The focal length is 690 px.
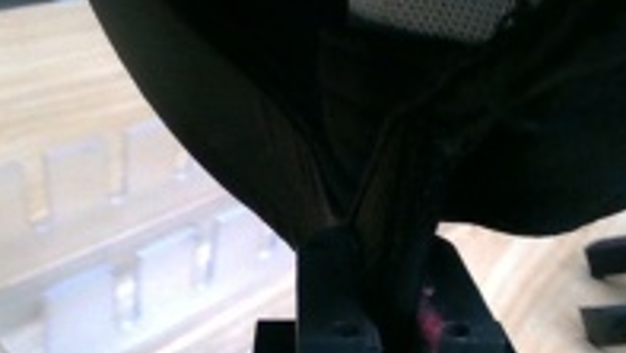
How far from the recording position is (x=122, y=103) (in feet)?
1.422

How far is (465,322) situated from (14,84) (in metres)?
0.399

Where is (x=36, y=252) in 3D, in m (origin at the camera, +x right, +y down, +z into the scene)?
(-0.124, 0.034, 0.303)

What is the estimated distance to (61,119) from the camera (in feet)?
1.328

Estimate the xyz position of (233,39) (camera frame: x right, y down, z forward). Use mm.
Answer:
(-13, -22, 115)

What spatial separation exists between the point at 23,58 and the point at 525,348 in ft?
1.147

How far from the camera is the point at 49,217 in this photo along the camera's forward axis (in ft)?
0.976

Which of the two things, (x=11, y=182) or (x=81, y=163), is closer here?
(x=11, y=182)

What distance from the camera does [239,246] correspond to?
0.305 meters

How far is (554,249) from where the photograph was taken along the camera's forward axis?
43.3cm

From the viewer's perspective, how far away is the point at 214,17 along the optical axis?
4.53 inches

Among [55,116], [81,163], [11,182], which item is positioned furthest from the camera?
[55,116]

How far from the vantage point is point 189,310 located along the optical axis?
30.4cm

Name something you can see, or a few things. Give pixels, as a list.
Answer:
- bag (583, 39)
- clear plastic rack (106, 259)

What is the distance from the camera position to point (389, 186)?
84mm
